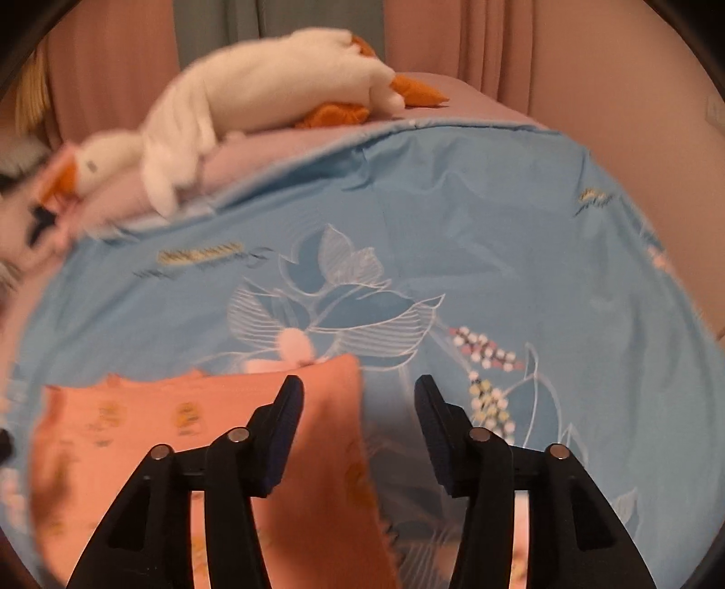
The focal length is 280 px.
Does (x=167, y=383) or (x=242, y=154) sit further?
(x=242, y=154)

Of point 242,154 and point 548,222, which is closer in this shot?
point 548,222

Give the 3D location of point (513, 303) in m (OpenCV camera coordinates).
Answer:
(0.141, -0.007, 0.233)

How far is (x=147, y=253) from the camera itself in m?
0.30

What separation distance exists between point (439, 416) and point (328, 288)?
185 millimetres

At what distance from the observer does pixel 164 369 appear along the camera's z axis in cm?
19.9

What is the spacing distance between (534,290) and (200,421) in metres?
0.32

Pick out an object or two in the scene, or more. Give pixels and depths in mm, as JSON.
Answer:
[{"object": "bare sheet", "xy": [498, 236], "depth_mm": 292}]

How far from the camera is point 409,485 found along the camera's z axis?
5.80 inches

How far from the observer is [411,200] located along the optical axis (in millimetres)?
337

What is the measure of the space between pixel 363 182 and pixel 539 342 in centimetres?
29.7

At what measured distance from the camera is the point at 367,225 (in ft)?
1.02

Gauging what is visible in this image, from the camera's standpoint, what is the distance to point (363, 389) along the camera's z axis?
19.2 cm

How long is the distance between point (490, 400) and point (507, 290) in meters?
0.12

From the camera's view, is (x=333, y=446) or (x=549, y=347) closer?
(x=333, y=446)

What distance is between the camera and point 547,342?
204 millimetres

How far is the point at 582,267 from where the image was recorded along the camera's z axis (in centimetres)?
26.0

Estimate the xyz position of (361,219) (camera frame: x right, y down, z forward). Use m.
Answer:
(0.000, -0.109, 0.319)
